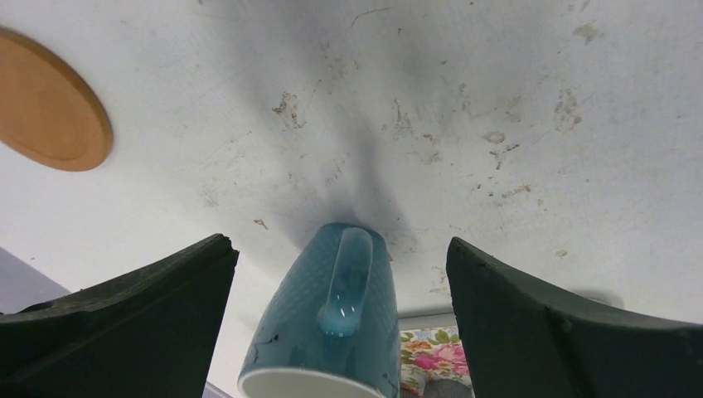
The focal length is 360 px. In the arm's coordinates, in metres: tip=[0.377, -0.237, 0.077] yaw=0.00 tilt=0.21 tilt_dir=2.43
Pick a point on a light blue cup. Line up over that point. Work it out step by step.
Light blue cup: at (323, 352)
Where the gripper would land: (360, 152)
Gap right in the image ≈ -0.002 m
Gap up in the image ≈ -0.040 m
Image right, in the arm's axes = (cos(yaw), sin(yaw)) = (cos(0.00), sin(0.00)) = (1.000, 0.000)
Image up, in the arm's axes = (-sin(yaw), cos(yaw)) = (0.000, 1.000)
Move = gap right · image right + gap up · image up = -0.002 · (1.000, 0.000) + (-0.040) · (0.000, 1.000) = (-0.002, -0.040) m
Goal = tip + move = (0.377, -0.237) + (-0.002, -0.040) = (0.375, -0.277) m
Length of the move = √((-0.002)² + (-0.040)²) = 0.040 m
Lined up already (within 0.02 m)? 0.040 ≥ 0.02, so no
